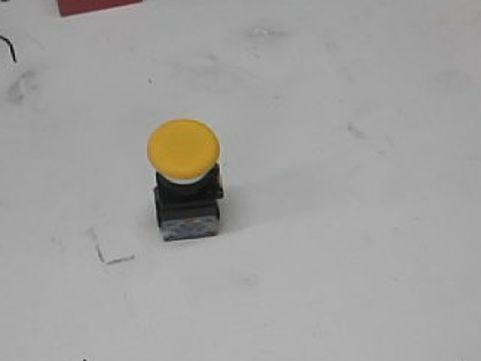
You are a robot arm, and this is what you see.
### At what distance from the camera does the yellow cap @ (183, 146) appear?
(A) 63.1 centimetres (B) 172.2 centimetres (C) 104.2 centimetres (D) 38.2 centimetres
(D) 38.2 centimetres

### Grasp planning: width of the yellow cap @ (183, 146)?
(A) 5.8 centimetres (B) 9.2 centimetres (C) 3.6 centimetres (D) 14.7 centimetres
(C) 3.6 centimetres

